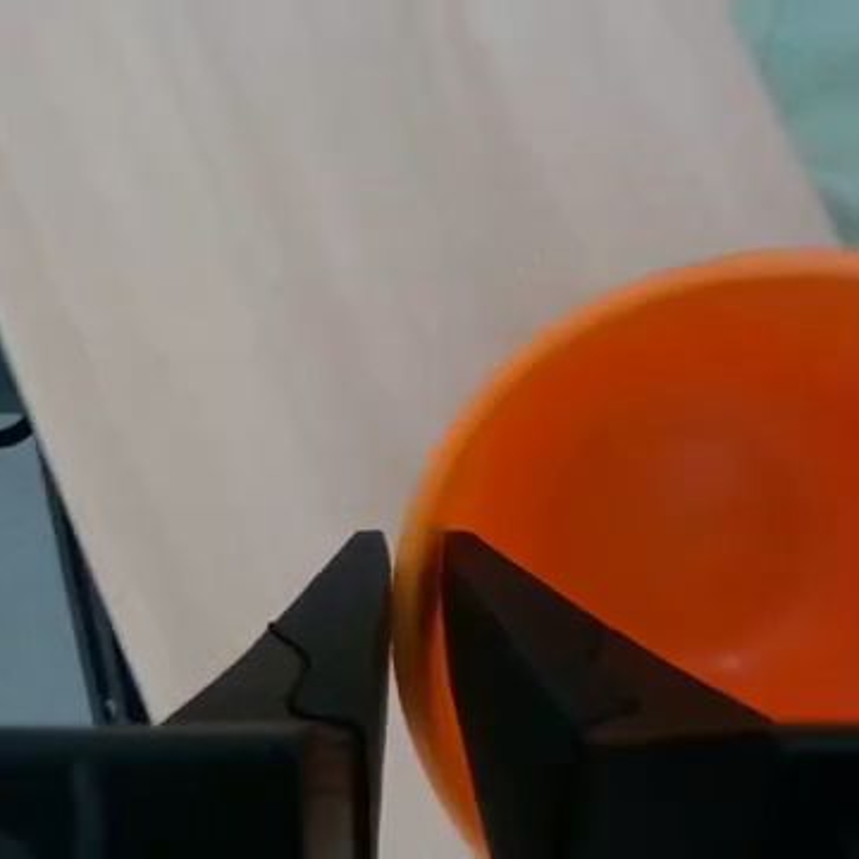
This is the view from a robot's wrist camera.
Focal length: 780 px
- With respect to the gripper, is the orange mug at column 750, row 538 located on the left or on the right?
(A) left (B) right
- B
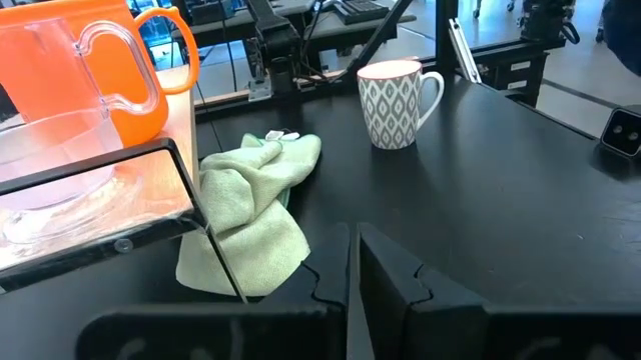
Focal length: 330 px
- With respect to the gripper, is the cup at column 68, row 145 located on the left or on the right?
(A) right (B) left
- B
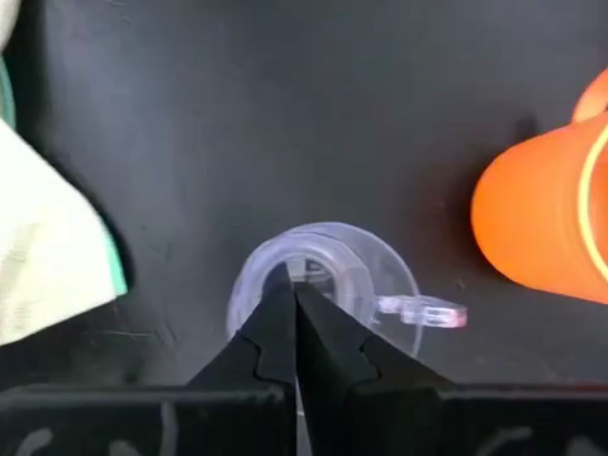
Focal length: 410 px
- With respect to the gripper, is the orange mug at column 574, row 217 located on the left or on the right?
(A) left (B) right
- B
